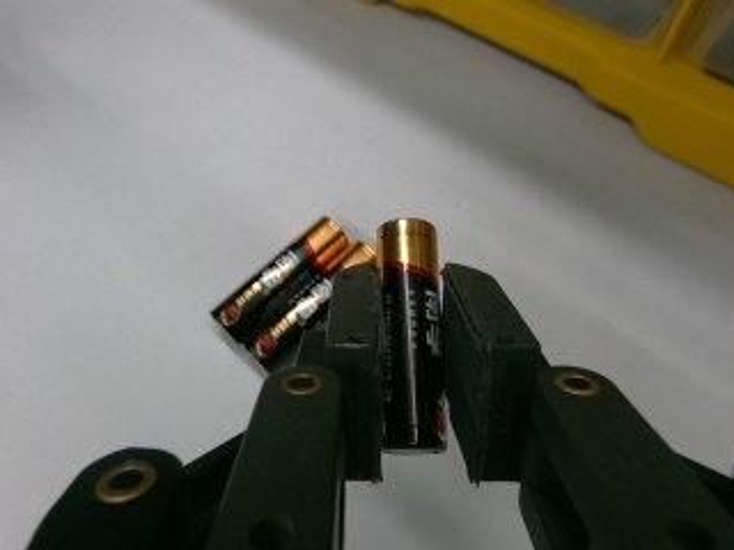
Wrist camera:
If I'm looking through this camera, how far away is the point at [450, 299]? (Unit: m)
Estimated at 0.090 m.
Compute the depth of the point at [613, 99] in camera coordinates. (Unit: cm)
It's 17.8 cm away.
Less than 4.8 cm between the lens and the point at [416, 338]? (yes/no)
no
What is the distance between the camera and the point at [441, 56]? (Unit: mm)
214 mm, roughly.
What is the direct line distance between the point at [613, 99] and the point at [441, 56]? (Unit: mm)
Close to 74 mm.
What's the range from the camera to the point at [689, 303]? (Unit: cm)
About 14.9 cm from the camera.
